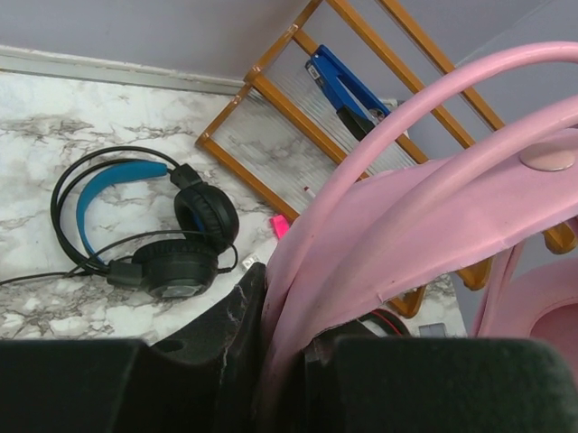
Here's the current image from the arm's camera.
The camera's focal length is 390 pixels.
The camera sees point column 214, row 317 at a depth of 9.3 centimeters.
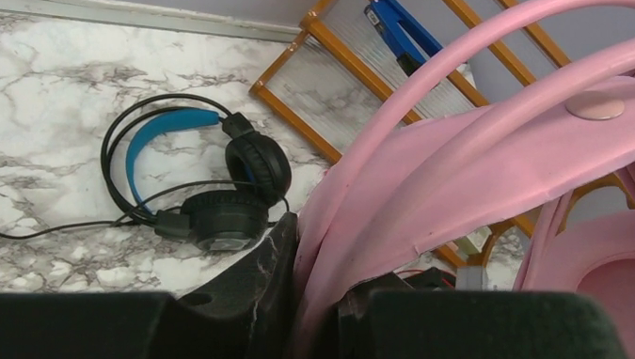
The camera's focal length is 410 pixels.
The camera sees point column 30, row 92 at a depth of 49.7 centimeters.
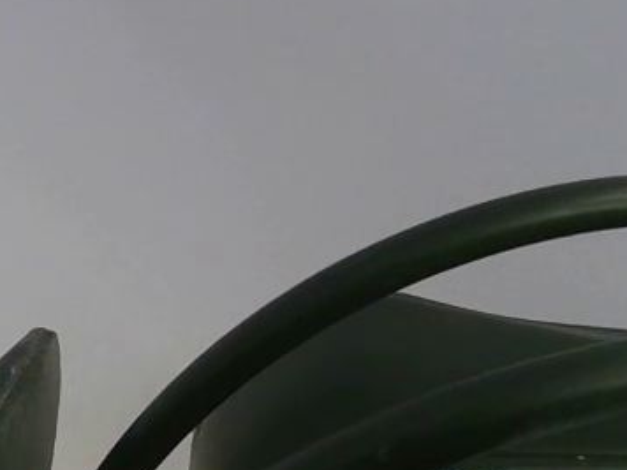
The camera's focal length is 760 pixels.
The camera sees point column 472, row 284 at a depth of 43.4 centimeters.
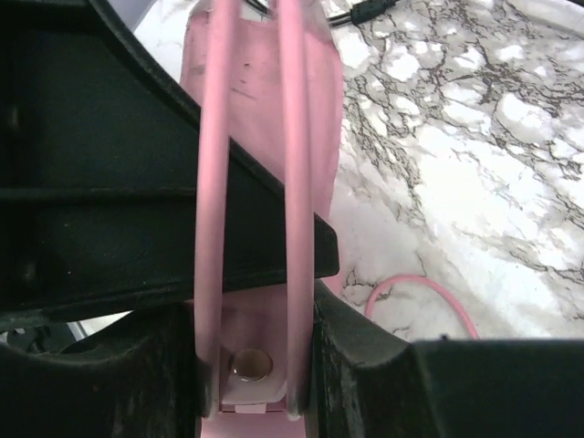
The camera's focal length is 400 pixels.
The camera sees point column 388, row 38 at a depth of 31.0 centimeters.
